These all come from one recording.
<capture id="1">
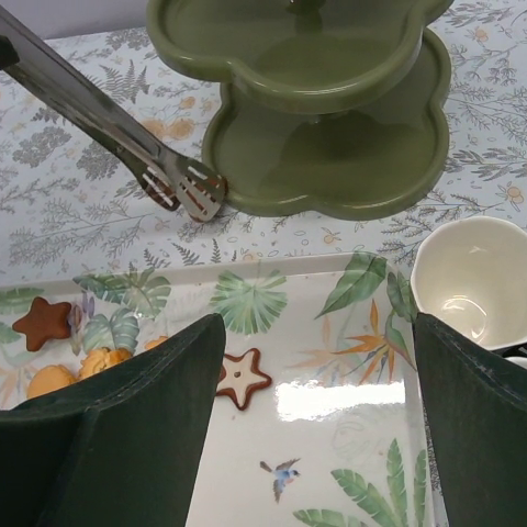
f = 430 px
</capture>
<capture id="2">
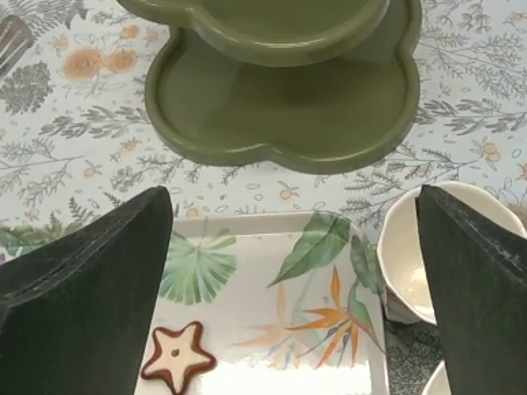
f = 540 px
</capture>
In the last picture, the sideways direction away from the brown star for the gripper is right.
